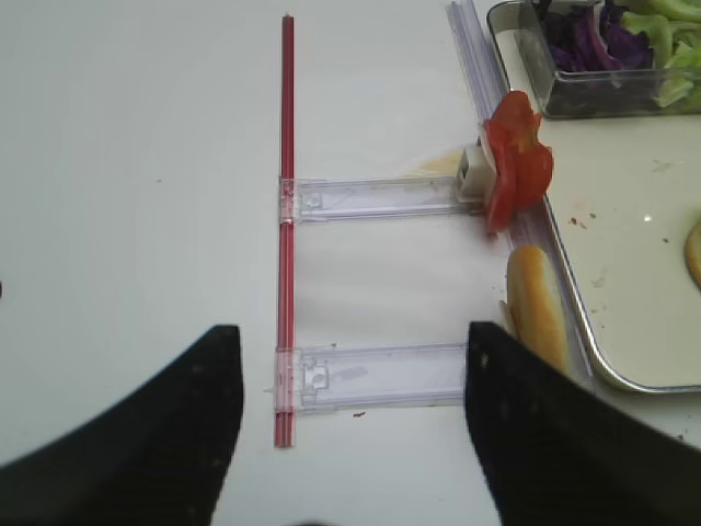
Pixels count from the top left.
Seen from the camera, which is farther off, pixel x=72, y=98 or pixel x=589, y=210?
pixel x=72, y=98

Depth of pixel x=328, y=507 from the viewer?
about 29.5 cm

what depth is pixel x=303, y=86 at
about 47.7 cm

